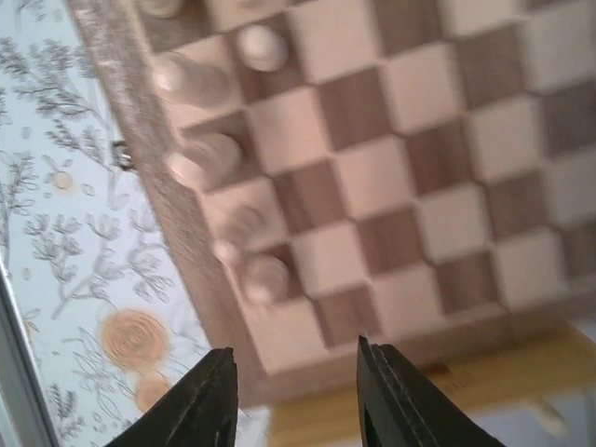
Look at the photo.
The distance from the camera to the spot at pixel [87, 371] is 9.1 inches.
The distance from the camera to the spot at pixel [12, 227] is 8.3 inches.
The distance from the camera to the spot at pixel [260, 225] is 7.2 inches.
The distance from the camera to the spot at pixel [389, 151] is 6.9 inches.
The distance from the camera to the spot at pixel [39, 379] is 9.2 inches.
